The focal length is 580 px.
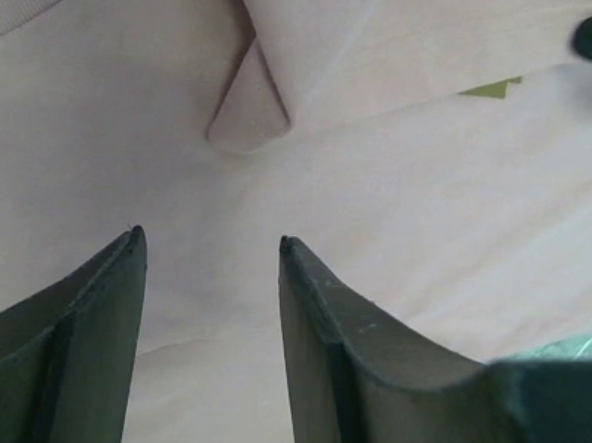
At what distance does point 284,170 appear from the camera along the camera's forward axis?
213 millimetres

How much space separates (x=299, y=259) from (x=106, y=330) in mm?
42

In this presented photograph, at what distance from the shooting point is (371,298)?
0.882 ft

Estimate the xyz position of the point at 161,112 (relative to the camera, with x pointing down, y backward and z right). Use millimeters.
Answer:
(-35, -179, -43)

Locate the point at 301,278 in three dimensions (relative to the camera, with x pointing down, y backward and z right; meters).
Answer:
(0.011, -0.112, 0.001)

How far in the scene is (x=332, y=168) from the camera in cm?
22.4

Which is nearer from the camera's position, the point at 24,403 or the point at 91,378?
the point at 24,403

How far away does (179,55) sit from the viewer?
174mm

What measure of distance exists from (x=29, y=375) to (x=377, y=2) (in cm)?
16.2

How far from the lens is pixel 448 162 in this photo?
0.253 m

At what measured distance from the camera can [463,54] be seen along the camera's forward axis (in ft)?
0.728

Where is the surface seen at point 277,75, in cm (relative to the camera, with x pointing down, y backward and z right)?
(-4.5, -17.8, -0.6)

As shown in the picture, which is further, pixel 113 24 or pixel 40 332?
pixel 113 24

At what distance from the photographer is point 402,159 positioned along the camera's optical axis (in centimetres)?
23.9

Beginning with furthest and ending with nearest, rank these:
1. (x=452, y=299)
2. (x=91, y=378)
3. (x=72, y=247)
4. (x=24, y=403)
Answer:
(x=452, y=299) → (x=72, y=247) → (x=91, y=378) → (x=24, y=403)

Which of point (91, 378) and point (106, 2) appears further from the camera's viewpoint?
point (106, 2)

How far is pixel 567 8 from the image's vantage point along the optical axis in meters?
0.213

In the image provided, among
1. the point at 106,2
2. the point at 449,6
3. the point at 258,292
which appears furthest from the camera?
the point at 258,292

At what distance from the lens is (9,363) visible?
0.065 meters

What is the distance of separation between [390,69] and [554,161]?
0.392 feet

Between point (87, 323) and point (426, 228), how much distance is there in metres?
0.197

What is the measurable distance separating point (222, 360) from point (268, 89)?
11.7 cm

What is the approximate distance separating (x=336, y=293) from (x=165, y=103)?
0.101 metres
